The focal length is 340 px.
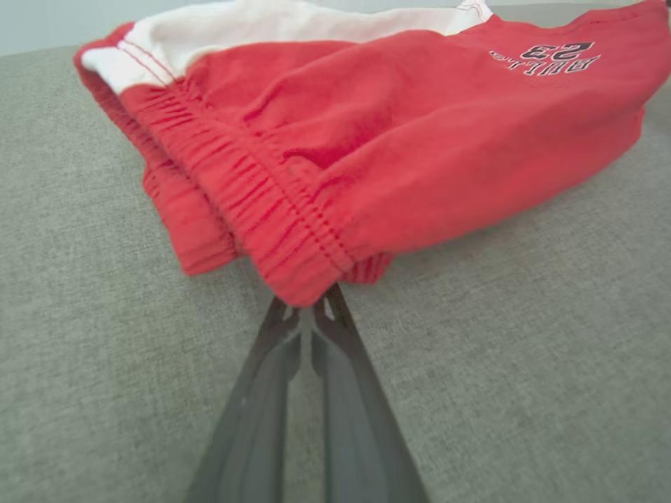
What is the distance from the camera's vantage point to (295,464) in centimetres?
8.8

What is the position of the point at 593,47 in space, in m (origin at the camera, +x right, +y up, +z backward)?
(0.148, 0.118, -0.201)

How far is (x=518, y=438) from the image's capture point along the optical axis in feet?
0.33

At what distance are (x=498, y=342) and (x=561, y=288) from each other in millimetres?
37

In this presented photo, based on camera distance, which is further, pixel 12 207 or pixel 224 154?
pixel 12 207

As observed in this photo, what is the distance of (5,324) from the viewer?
0.09m

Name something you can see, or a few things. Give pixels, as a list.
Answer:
- garment (414, 140)

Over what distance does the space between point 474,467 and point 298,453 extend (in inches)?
1.88

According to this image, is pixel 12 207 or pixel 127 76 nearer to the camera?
pixel 127 76

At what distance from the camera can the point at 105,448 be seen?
0.267 ft

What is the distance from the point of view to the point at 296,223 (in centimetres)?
8.3

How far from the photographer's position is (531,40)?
0.23 meters

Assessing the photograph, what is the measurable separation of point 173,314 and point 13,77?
0.20m

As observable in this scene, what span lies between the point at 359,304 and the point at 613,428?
84 millimetres

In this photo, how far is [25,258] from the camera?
0.10 m

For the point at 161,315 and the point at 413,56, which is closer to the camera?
the point at 161,315

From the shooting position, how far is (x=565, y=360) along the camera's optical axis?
0.383 feet

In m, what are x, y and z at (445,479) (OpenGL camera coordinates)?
(0.029, -0.060, -0.093)
